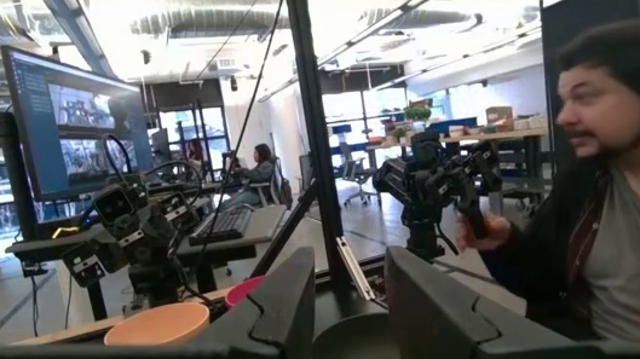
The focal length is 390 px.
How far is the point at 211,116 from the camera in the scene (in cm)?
530.6

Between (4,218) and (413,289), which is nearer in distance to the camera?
(413,289)

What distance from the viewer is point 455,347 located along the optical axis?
6.4 cm

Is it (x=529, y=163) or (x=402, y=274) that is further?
(x=529, y=163)

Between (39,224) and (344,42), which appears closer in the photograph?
(39,224)

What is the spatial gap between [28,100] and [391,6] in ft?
12.945

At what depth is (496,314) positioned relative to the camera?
0.218 ft

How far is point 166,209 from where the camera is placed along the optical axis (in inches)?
23.44

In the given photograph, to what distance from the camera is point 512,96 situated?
4.728 m

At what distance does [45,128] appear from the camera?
1112 millimetres

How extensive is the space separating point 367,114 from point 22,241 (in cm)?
454.2

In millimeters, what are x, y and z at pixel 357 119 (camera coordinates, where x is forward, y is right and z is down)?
(5173, 489, -785)

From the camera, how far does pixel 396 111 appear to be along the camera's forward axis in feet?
17.552

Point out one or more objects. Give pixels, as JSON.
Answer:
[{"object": "person", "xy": [615, 219]}]

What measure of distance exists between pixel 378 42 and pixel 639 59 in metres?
5.111

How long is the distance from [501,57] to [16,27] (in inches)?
209.30

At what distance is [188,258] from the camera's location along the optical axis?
3.606ft

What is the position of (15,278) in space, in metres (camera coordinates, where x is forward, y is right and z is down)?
(4.718, -3.793, 1.233)
